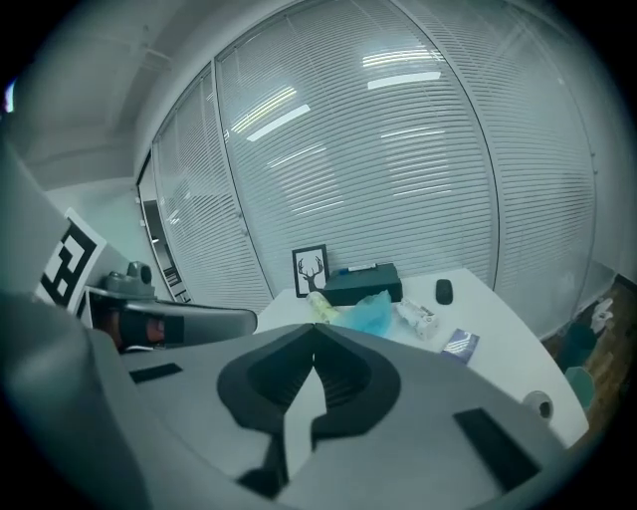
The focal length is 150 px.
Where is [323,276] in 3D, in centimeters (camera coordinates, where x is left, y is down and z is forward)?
(-2.1, 9.0, 57.1)

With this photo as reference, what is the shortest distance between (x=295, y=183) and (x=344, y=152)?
0.23 m

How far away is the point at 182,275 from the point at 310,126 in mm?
1530

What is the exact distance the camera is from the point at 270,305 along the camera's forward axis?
1.956ft

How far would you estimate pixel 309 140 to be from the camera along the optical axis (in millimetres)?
504

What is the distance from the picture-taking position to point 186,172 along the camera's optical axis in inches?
29.46

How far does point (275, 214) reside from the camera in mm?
640

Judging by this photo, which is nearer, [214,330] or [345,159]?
[214,330]

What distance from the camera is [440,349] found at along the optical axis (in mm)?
256

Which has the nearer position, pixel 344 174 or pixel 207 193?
pixel 344 174

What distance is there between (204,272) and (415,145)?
1.39 meters

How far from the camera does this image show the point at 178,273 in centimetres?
112.2

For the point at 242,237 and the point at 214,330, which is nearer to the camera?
the point at 214,330

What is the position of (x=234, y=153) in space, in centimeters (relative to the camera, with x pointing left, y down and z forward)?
(41.3, -48.7, 60.6)

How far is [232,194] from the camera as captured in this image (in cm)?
64.6

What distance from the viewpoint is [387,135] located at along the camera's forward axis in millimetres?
420

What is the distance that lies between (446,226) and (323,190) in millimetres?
477

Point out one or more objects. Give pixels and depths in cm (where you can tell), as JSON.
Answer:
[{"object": "crumpled blue plastic bag", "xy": [369, 313], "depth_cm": 32.4}, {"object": "white wrapper", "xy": [419, 317], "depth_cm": 27.7}, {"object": "yellowish label", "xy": [319, 303], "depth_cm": 41.9}, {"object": "small blue packet", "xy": [460, 345]}]
